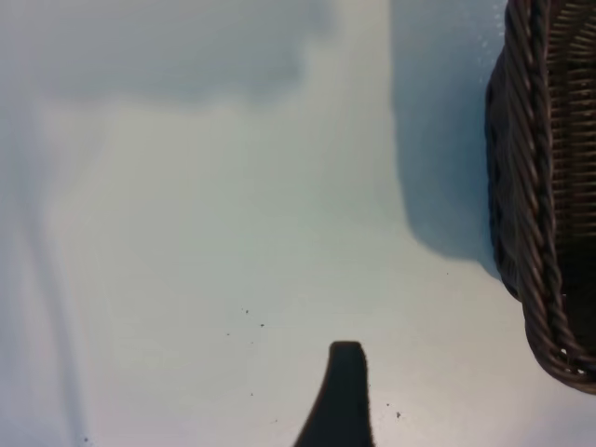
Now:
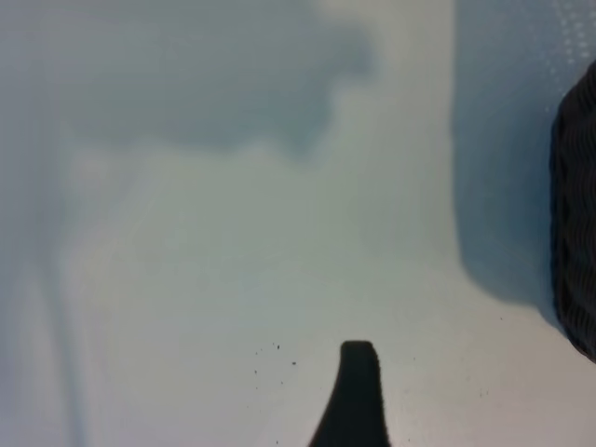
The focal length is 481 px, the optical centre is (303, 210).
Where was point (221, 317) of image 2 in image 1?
[194, 290]
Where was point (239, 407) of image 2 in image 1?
[217, 368]
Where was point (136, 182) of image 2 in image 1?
[108, 174]
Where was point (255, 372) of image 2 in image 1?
[229, 337]
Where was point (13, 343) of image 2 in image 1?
[9, 324]
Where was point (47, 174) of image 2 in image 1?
[26, 171]
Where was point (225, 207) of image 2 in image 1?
[191, 191]
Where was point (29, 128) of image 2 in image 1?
[5, 130]
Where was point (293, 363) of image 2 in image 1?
[263, 327]
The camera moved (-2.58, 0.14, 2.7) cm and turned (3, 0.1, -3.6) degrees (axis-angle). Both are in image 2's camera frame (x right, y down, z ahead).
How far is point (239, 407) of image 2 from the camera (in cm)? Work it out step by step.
Same point in image 1: (217, 368)
Lens distortion: small
Without the rotation = (217, 368) rotated by (-3, -0.1, 3.6) degrees = (204, 391)
Shift in x = 204 - 239 = -35 px
Pixels from centre = 204 - 303 = -99 px
Depth = (focal length · move right - pixels from centre · move ahead) / shift = (481 · (-2.58) - (-99) · 2.7) / (-35) = (-1240.98 - (-267.3)) / (-35) = -973.68 / (-35) = 27.8 cm
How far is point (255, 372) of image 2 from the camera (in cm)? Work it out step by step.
Same point in image 1: (229, 337)
Lens distortion: small
Without the rotation = (229, 337) rotated by (-3, -0.1, 3.6) degrees = (218, 359)
Shift in x = 218 - 255 = -37 px
Pixels from centre = 218 - 303 = -85 px
Depth = (focal length · move right - pixels from centre · move ahead) / shift = (481 · (-2.58) - (-85) · 2.7) / (-37) = (-1240.98 - (-229.5)) / (-37) = -1011.48 / (-37) = 27.3 cm
